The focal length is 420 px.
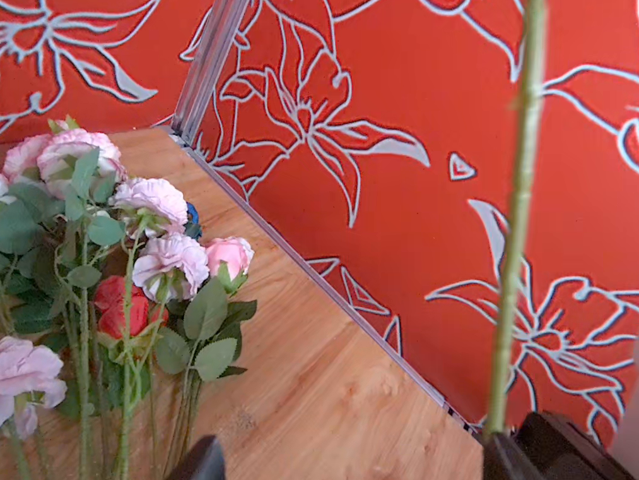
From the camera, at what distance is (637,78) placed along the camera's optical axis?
44.7cm

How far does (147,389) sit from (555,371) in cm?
53.3

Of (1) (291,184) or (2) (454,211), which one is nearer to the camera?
(2) (454,211)

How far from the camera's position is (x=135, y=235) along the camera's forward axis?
461 millimetres

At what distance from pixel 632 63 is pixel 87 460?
0.65 meters

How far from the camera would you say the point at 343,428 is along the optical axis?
516 millimetres

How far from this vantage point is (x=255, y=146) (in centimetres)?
75.5

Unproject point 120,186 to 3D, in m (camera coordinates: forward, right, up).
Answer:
(0.453, -0.204, 0.054)

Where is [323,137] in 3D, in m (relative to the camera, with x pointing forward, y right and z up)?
(0.681, 0.009, 0.158)

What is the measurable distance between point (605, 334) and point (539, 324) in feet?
0.26

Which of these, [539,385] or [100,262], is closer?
[100,262]

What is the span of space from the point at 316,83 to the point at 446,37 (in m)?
0.21

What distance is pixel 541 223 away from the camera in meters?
0.55

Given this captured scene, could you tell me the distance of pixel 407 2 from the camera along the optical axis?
0.55 m

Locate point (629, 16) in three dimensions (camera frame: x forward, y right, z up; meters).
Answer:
(0.434, 0.346, 0.233)

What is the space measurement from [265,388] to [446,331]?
12.34 inches

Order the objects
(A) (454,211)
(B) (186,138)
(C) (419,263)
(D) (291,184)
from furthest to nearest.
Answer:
(B) (186,138) > (D) (291,184) > (C) (419,263) > (A) (454,211)

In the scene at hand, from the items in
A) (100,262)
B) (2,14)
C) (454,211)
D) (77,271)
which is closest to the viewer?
(77,271)

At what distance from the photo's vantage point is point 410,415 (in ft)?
1.90

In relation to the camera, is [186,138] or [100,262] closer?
[100,262]

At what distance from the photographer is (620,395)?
56.1 centimetres

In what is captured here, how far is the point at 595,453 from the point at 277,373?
1.299ft

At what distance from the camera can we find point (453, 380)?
68.7 centimetres
